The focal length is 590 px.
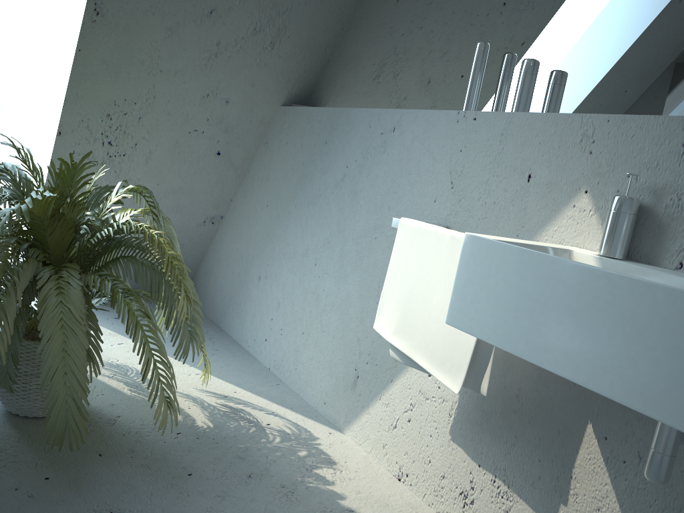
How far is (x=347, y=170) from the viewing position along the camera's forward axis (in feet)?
7.79

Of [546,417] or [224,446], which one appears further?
[224,446]

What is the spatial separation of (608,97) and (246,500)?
4.92 ft

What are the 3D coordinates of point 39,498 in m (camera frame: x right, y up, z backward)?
(-0.79, -0.63, -1.54)

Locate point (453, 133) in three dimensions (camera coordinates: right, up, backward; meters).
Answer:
(0.36, 0.39, -1.88)

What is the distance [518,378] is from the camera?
1607 mm

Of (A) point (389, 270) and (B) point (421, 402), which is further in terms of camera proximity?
(B) point (421, 402)

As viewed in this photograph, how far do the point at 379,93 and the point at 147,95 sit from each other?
40.5 inches

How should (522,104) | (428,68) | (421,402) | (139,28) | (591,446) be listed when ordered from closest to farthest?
(591,446) < (522,104) < (421,402) < (428,68) < (139,28)

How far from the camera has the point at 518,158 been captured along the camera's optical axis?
1.66 meters

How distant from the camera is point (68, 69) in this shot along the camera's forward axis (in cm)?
247

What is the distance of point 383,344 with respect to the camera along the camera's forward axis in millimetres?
2101

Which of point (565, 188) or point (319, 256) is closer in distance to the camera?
point (565, 188)

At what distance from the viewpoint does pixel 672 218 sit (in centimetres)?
130

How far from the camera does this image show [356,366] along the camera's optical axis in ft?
7.29

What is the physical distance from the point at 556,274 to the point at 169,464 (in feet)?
4.36

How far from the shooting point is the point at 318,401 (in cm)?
242

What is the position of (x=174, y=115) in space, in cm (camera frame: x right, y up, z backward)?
(-78, 65, -274)

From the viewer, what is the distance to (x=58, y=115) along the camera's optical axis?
2610 millimetres

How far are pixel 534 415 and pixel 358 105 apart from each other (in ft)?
5.00

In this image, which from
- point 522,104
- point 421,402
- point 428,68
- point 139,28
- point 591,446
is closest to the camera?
point 591,446

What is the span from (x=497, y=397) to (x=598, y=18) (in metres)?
1.08

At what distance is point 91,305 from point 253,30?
54.3 inches
